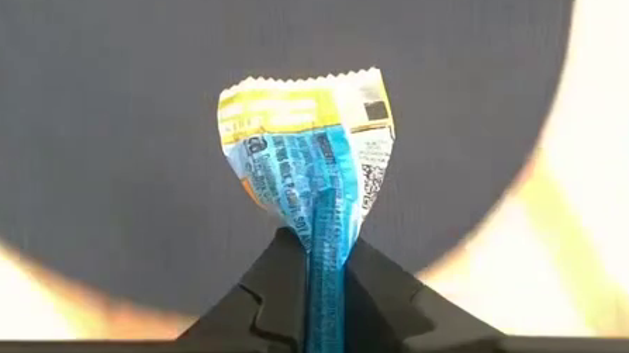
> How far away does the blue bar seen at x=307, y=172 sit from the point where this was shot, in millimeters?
99 millimeters
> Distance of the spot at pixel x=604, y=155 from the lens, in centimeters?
32 centimeters
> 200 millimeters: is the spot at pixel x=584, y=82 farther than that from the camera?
yes
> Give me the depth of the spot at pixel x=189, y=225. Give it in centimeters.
20 centimeters
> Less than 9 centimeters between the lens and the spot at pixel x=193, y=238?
no
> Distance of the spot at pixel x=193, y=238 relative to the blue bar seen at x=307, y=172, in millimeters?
119 millimeters
